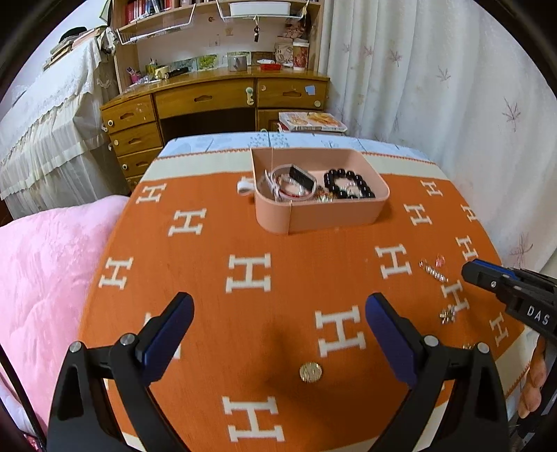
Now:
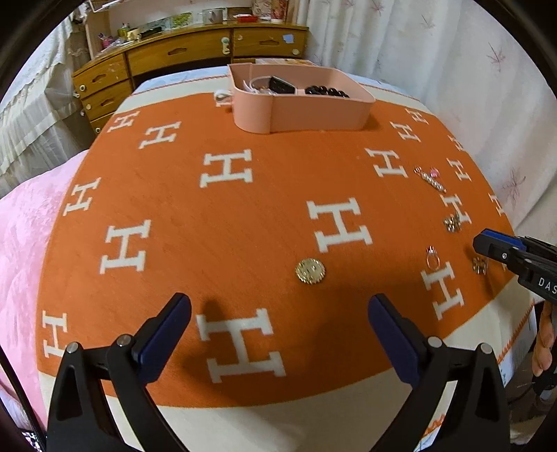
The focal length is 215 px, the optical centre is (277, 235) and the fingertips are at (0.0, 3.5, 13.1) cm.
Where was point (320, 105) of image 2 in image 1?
[336, 209]
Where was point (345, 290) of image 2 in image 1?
[338, 385]
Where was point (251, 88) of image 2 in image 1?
[272, 182]
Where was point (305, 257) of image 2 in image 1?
[307, 361]
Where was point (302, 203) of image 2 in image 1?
[311, 313]
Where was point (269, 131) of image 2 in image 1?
[288, 232]
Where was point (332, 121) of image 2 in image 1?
[347, 220]
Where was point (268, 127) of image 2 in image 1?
[287, 229]
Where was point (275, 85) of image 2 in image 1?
[295, 175]
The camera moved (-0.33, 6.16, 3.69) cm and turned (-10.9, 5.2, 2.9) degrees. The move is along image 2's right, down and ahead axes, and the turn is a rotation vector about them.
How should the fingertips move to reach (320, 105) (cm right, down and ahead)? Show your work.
Match in image 1: (336, 209)
Lens distortion: too large to triangulate
Estimated depth ≈ 19.6 cm
Right of the camera ≈ 4.7 cm
Down from the camera ≈ -13.9 cm
Offset = (right, down, depth) − fingertips = (4.7, -13.9, 19.6) − (0.0, 3.5, 13.1) = (4.7, -17.4, 6.5) cm
Between the fingers? no
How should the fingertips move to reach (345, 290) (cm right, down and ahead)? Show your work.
Match in image 1: (338, 385)
Lens distortion: too large to triangulate
Estimated depth ≈ 13.9 cm
Right of the camera ≈ 4.7 cm
Down from the camera ≈ 3.8 cm
Offset = (right, down, depth) − fingertips = (4.7, 3.8, 13.9) − (0.0, 3.5, 13.1) = (4.7, 0.3, 0.8) cm
Between the fingers? maybe
